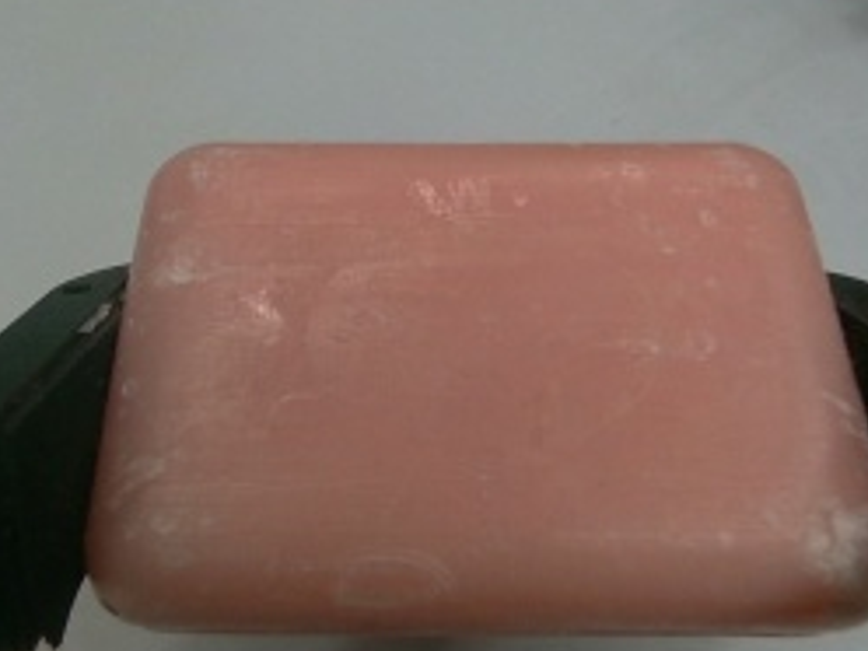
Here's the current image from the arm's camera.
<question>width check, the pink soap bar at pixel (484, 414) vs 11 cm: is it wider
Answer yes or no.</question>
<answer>no</answer>
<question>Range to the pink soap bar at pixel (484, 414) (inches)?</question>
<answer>2.8 in</answer>
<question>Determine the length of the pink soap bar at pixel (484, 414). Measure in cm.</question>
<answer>7.3 cm</answer>
